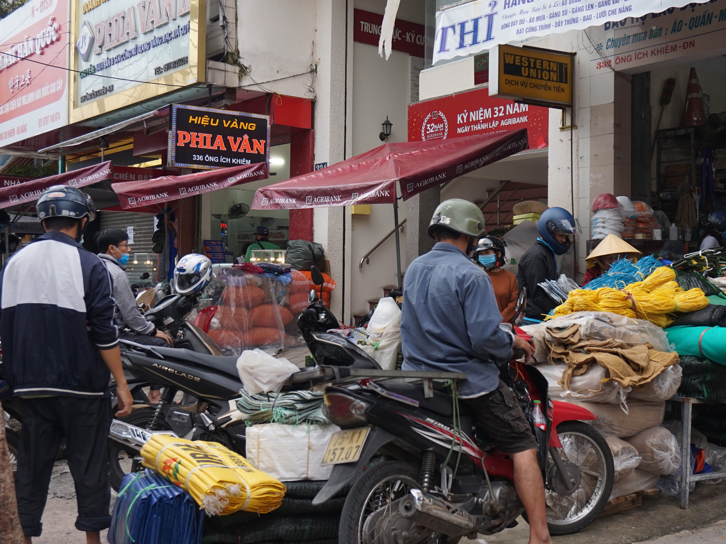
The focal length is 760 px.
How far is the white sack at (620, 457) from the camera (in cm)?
471.1
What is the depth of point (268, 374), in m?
4.36
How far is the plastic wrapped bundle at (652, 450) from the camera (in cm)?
487.9
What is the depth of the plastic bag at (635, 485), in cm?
485.2
